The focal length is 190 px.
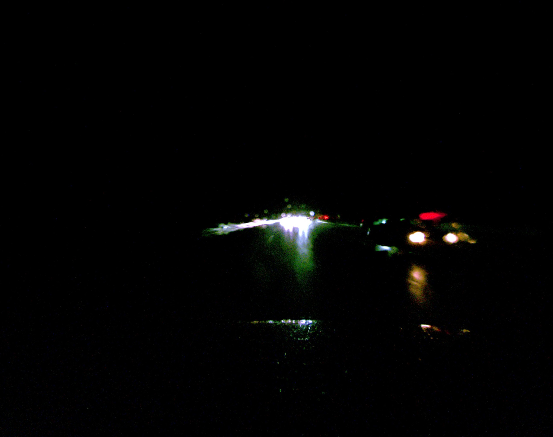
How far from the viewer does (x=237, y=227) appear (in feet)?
79.9

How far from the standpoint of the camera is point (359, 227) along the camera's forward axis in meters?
11.2

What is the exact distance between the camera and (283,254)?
9.01m

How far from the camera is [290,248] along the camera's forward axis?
10890 millimetres

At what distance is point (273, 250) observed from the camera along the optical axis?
10289mm

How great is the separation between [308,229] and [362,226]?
54.2ft

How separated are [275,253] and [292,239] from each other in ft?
20.5

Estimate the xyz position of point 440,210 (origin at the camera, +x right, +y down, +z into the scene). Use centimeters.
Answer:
(4131, -245, 4923)

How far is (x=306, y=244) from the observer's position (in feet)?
40.3

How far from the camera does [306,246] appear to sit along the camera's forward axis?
1143 cm

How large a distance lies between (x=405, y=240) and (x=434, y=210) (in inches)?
2141

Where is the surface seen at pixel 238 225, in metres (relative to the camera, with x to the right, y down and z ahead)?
(-5.06, 0.59, 24.90)

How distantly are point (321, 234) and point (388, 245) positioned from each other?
30.9 feet

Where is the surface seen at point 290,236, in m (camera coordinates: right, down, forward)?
(1.15, 1.43, 17.66)

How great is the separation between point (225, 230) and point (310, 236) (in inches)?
325

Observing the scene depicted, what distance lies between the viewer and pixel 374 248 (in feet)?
30.8

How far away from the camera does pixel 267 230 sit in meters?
27.3
